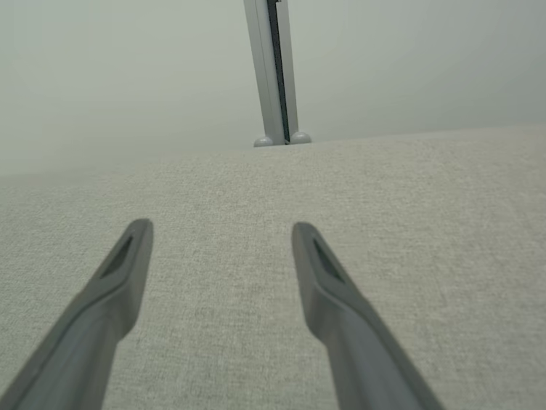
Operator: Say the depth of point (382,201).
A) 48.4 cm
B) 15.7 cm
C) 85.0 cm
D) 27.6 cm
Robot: D
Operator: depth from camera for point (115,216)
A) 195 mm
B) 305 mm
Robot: B
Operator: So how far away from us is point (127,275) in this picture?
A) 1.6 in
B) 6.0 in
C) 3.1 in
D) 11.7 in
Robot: C
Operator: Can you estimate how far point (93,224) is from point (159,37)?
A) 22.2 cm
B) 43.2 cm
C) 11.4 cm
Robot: B
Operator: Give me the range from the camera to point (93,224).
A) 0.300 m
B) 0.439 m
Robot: A
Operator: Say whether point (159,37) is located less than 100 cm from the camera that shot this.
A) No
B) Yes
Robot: B
